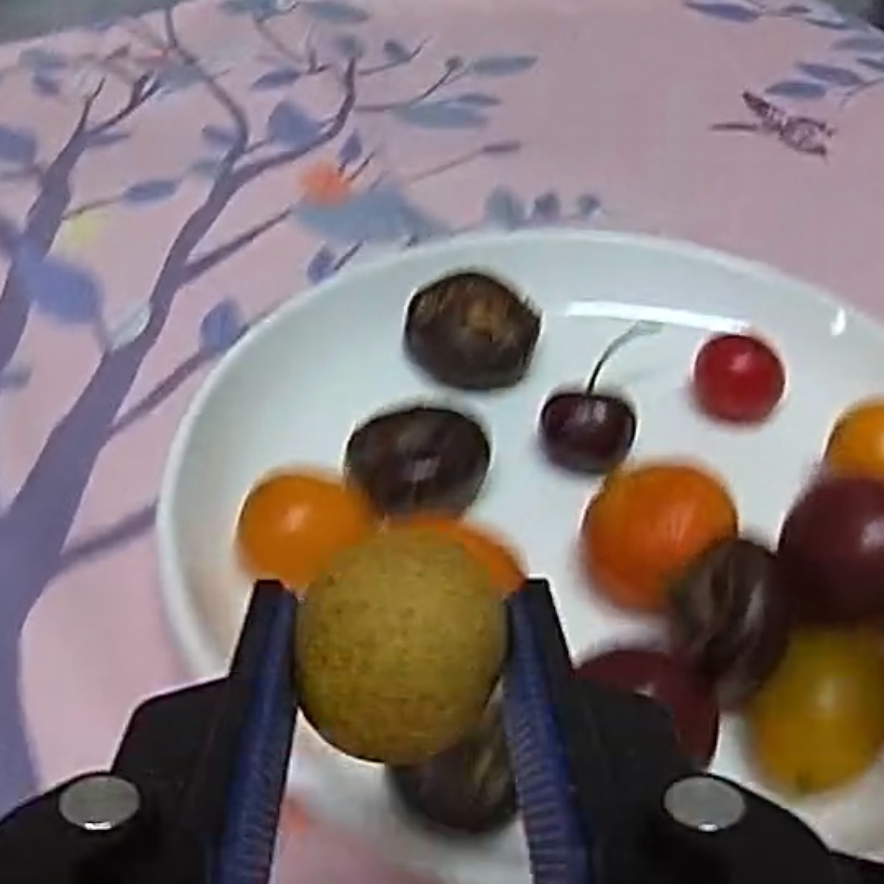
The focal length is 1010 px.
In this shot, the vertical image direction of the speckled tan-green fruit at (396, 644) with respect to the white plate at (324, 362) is down.
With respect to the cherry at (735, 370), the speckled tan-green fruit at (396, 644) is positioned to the left in the frame.
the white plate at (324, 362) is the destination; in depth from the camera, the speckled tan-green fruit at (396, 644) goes farther
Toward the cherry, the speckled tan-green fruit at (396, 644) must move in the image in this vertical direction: up.
